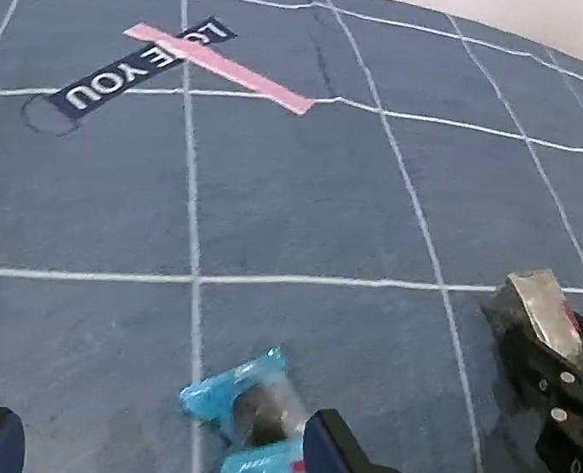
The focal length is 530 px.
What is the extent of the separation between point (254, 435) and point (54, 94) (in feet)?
0.712

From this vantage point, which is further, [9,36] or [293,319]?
[9,36]

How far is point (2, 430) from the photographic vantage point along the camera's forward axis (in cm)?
8.5

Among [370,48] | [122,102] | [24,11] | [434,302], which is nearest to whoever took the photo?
[434,302]

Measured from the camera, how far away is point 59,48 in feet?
0.964

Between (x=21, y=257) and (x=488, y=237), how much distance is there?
247 mm

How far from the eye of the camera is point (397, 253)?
26.3cm

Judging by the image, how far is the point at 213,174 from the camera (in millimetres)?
261

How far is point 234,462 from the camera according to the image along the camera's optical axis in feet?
0.538

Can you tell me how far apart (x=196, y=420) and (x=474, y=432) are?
0.126 meters

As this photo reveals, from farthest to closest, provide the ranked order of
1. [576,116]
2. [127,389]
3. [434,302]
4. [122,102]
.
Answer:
[576,116] → [122,102] → [434,302] → [127,389]

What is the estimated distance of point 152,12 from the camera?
13.36 inches

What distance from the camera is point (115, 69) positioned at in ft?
0.960

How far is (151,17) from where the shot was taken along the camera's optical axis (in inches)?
13.19

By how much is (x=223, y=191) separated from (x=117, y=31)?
0.503 feet

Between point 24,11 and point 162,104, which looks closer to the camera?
point 162,104

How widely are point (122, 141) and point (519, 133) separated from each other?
0.929ft

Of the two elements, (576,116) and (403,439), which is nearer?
(403,439)

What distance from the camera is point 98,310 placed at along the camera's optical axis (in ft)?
0.664

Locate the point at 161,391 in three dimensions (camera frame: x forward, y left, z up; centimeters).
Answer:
(19.0, 4.9, -6.0)

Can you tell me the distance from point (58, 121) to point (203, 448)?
0.187 m

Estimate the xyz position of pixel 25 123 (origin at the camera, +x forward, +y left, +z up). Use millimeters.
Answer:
(251, 140, 64)

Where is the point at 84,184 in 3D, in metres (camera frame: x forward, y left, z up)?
(0.238, 0.099, 0.026)
